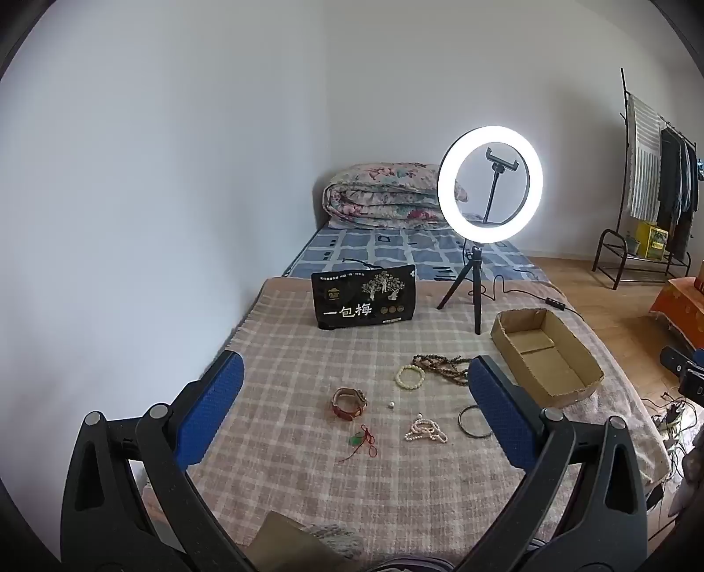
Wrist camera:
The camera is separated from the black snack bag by 619mm.
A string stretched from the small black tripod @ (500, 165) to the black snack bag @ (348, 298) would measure 443mm.
